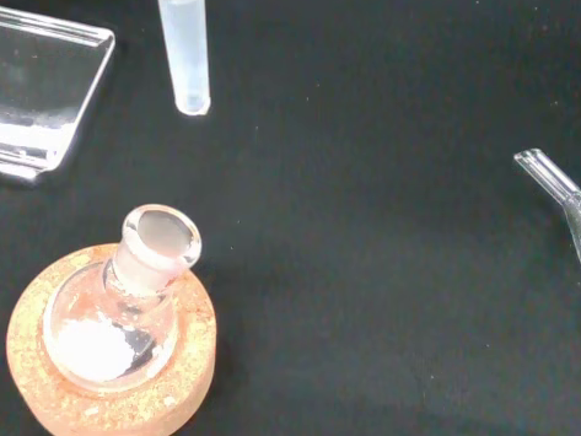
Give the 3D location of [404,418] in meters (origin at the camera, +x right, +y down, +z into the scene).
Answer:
(0.047, 0.082, 0.309)

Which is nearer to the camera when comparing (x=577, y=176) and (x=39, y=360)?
(x=39, y=360)

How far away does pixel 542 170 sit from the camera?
15.15 inches

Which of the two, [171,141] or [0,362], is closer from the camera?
[0,362]

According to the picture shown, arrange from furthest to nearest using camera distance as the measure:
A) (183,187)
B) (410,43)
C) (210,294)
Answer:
(410,43) > (183,187) > (210,294)

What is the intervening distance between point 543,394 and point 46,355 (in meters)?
0.204

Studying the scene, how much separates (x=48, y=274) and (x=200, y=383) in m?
0.075

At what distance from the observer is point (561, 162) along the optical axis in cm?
39.4

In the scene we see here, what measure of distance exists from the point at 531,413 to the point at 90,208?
0.214 m

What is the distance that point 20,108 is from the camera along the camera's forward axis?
374 millimetres

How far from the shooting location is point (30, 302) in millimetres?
286

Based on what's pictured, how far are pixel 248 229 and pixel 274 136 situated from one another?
0.190 ft

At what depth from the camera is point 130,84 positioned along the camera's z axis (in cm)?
39.3

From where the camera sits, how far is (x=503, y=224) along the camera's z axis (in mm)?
369

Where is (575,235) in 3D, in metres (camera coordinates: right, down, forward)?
(0.135, 0.008, 0.366)

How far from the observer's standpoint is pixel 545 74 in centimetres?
42.9

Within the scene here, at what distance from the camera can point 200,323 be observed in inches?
11.44

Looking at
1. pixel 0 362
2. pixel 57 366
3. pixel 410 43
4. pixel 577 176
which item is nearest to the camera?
pixel 57 366

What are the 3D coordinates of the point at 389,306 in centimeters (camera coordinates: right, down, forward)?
(4.4, 4.0, 33.7)

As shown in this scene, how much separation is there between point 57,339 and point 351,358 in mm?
123

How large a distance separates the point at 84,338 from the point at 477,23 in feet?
0.980

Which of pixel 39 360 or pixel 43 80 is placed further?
pixel 43 80

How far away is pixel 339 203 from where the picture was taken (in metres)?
0.365
